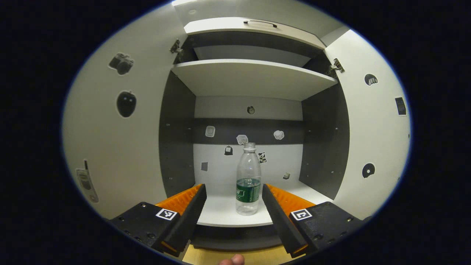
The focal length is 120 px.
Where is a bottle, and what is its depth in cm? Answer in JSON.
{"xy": [248, 180], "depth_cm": 25.1}
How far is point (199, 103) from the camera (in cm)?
46.7
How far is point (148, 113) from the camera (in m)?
0.163
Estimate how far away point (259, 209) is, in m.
0.282
